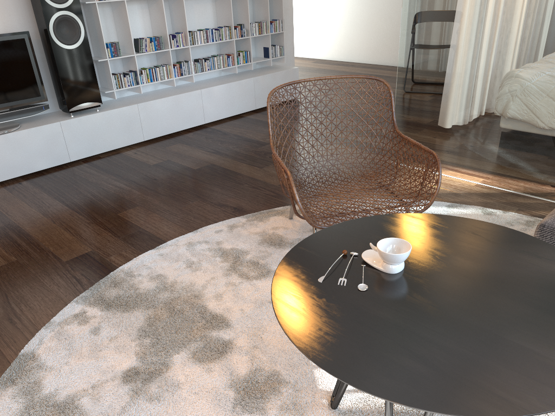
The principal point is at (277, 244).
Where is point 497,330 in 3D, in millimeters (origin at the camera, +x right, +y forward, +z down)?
(490, 1067, 193)

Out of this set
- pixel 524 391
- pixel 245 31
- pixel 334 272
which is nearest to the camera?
pixel 524 391

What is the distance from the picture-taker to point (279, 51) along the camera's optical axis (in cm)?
498

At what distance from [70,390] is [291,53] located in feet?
15.4

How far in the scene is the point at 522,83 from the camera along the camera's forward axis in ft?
8.45

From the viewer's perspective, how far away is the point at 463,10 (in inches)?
104

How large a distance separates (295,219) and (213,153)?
1356 millimetres

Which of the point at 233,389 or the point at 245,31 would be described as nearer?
the point at 233,389

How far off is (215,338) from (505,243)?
3.42 feet

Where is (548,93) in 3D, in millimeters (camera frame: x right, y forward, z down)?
(1418, 2505, -785)

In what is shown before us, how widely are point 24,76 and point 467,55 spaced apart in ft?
9.63

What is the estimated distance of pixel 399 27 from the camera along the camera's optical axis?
21.0ft

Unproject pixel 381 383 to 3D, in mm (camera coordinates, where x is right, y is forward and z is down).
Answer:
(206, 946, 276)

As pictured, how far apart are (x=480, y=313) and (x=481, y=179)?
2057 mm

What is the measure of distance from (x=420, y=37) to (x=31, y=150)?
2.72 m

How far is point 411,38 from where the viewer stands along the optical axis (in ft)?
9.57

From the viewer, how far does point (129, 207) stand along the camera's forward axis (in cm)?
290

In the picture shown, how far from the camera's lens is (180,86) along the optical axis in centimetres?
443

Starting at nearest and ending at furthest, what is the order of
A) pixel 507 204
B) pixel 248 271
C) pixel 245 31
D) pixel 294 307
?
pixel 294 307 → pixel 248 271 → pixel 507 204 → pixel 245 31

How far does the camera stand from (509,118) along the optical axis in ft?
8.84

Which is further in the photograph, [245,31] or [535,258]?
[245,31]

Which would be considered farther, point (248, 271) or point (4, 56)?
point (4, 56)

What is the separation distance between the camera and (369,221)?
156cm
